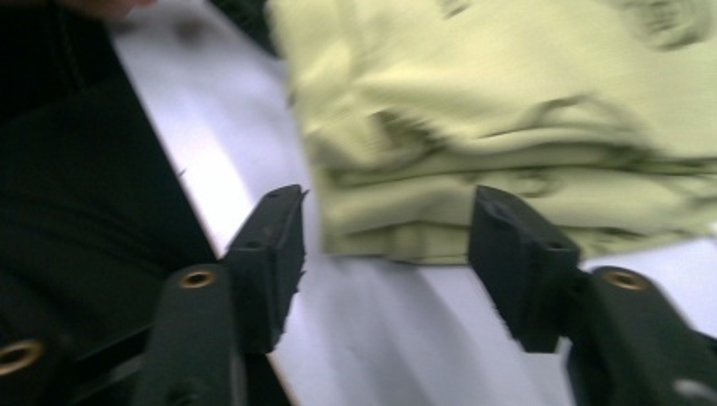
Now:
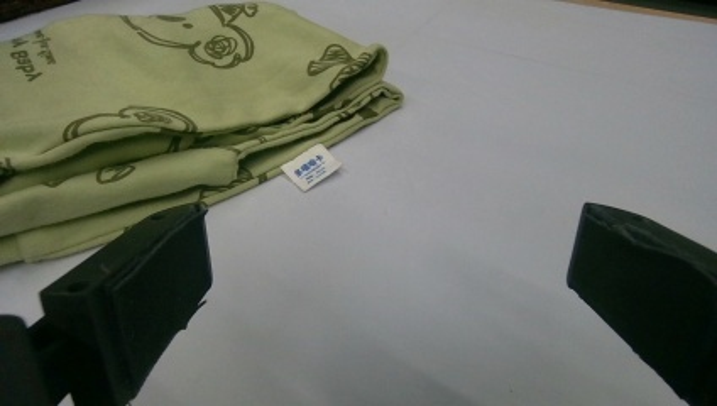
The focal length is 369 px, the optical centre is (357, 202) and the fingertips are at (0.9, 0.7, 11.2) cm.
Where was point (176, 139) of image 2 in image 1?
[614, 154]
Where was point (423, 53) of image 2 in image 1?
out of view
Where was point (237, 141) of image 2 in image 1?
[670, 175]
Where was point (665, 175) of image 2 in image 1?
out of view
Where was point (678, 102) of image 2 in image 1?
out of view
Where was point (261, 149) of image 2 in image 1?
[708, 196]
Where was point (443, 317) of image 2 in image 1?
out of view
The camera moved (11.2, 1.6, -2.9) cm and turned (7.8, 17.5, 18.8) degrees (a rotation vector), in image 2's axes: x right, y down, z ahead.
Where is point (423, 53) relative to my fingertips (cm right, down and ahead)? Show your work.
In image 1: out of view, so can't triangulate
Estimated depth ≈ 29.0 cm
Right of the camera = (x - centre x) · depth / focal length = (423 - 357) · 29.0 / 369 = 5.2 cm
Down from the camera = (y - centre y) · depth / focal length = (53 - 202) · 29.0 / 369 = -11.7 cm
From the fingertips = (right, down, depth) - fingertips = (5.2, -11.7, 29.0) - (0.9, 0.7, 11.2) = (4.3, -12.4, 17.8) cm
If I closed now, would that point be between the fingertips? no
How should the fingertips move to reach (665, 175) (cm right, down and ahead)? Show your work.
In image 1: out of view, so can't triangulate
Estimated depth ≈ 19.2 cm
Right of the camera ≈ 16.2 cm
Down from the camera ≈ -1.5 cm
From the fingertips = (right, down, depth) - fingertips = (16.2, -1.5, 19.2) - (0.9, 0.7, 11.2) = (15.3, -2.2, 8.0) cm
If I closed now, would that point be between the fingertips? no
